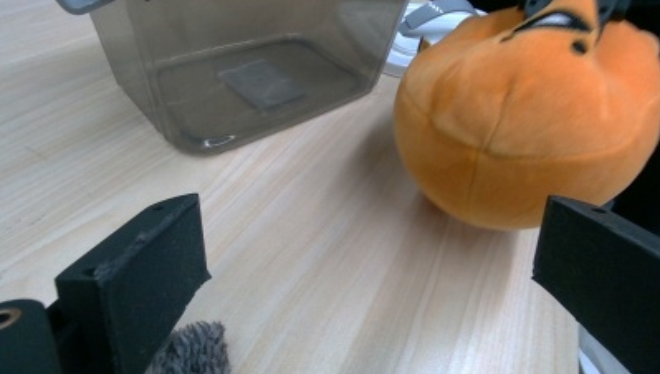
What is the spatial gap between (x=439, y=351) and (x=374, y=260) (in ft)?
0.186

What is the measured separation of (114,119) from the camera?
0.256 m

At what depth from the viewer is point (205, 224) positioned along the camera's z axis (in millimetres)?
206

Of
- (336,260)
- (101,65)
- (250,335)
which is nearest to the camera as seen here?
(250,335)

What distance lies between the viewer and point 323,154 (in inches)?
10.30

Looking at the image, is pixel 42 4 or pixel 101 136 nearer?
pixel 101 136

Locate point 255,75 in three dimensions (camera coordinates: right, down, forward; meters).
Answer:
(-0.046, -0.069, 0.223)

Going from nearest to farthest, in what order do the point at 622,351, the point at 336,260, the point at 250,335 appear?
the point at 622,351
the point at 250,335
the point at 336,260

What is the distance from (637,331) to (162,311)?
0.284 feet

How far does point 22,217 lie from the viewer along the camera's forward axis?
0.193 meters

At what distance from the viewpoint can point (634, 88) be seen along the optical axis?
0.454ft

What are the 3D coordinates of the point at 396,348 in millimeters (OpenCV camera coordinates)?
(32, 78, 172)

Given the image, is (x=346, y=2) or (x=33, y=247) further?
(x=346, y=2)

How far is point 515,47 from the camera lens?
0.452 feet

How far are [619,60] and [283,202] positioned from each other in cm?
18.0

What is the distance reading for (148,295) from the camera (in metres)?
0.065

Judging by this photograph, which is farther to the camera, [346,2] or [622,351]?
[346,2]

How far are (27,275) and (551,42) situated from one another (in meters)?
0.249

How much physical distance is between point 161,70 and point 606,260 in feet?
0.673

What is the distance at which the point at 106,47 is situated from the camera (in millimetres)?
245

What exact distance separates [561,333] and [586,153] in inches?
4.65

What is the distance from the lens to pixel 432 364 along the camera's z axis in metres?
0.169

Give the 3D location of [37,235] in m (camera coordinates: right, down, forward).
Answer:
(-0.151, 0.025, 0.187)
